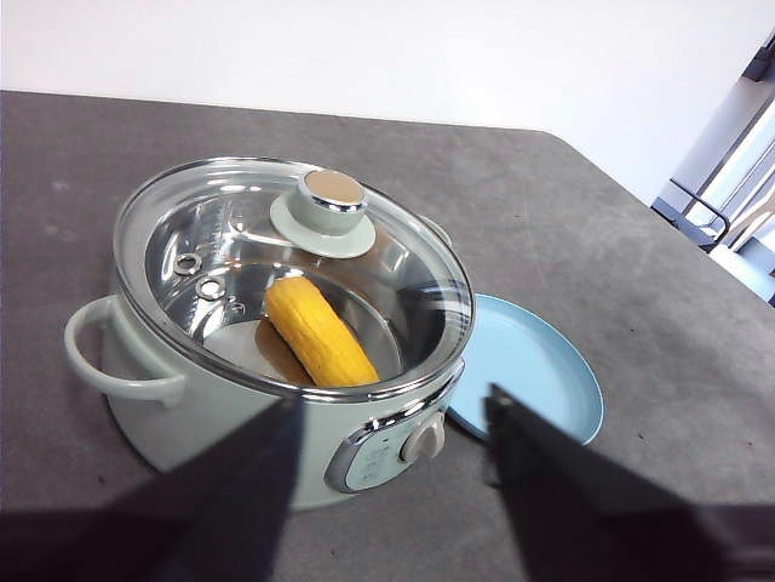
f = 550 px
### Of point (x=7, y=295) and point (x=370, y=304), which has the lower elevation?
point (x=7, y=295)

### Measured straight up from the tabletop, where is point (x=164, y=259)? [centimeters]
11.4 cm

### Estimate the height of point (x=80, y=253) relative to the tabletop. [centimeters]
0.0 cm

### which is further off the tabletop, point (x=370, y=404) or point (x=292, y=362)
point (x=370, y=404)

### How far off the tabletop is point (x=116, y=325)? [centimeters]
11.3 cm

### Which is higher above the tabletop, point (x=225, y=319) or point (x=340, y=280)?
point (x=340, y=280)

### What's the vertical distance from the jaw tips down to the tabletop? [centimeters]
26.4 cm

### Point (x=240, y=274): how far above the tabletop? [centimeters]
6.7 cm

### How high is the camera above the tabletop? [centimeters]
36.3 cm

